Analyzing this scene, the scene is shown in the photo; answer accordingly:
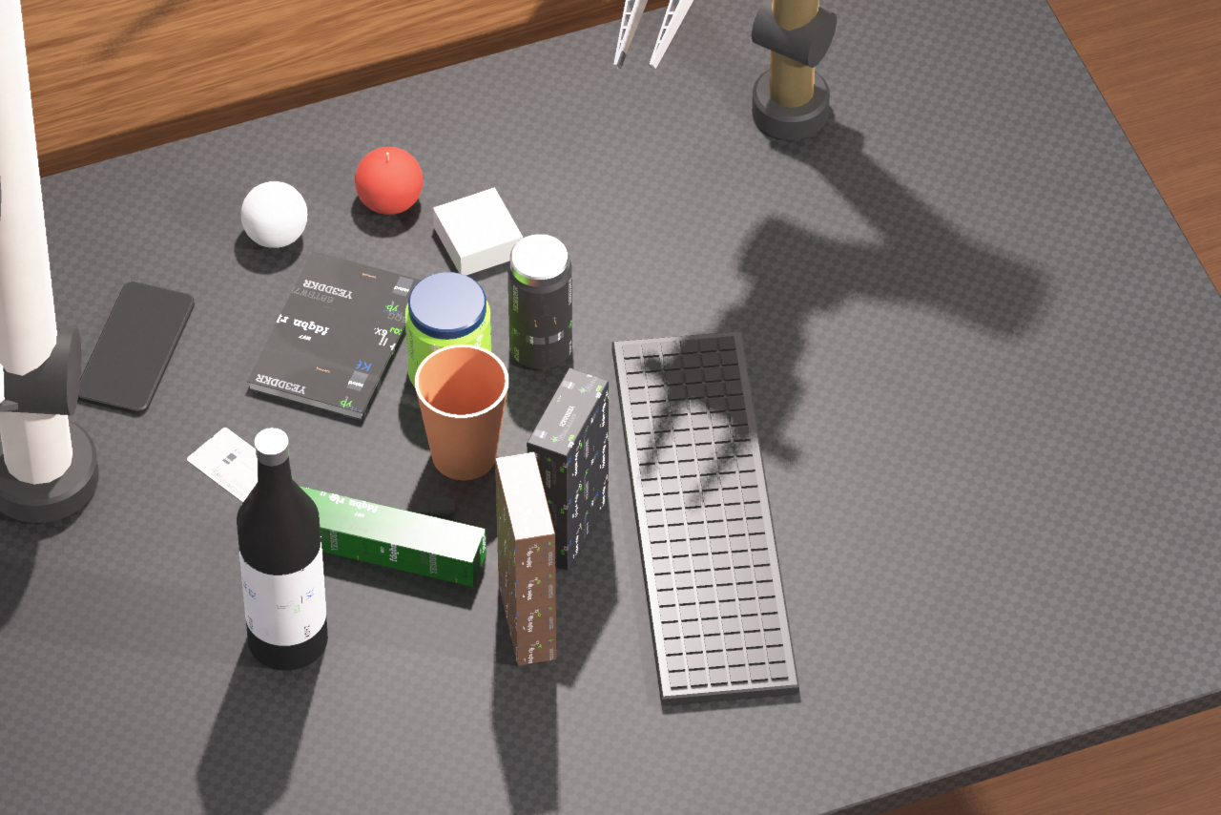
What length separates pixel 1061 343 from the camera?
4.92 metres

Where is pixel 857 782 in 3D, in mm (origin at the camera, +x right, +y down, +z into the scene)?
(228, 347, 4591)

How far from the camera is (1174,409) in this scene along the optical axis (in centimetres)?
486.6

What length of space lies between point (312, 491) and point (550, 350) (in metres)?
0.29

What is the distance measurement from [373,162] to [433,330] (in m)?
0.27

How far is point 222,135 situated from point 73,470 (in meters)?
0.48

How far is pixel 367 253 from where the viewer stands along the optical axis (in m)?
4.99

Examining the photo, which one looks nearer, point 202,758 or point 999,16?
point 202,758

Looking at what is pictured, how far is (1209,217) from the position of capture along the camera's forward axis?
608.5cm

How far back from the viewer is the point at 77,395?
4.70m

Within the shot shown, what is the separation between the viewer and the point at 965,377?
4891 millimetres

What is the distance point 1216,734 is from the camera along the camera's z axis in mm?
5605

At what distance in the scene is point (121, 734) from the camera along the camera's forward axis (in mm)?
4623

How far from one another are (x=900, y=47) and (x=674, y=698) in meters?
0.87

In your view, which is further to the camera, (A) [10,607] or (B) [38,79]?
(B) [38,79]

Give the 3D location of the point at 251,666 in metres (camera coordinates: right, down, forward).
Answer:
(-0.338, 0.244, 4.671)

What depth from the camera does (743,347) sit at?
4.90 meters

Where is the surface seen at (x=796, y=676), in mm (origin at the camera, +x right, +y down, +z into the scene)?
(175, 252, 4650)

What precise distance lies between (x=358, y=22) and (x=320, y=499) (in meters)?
0.66

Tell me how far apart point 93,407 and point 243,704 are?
392 mm
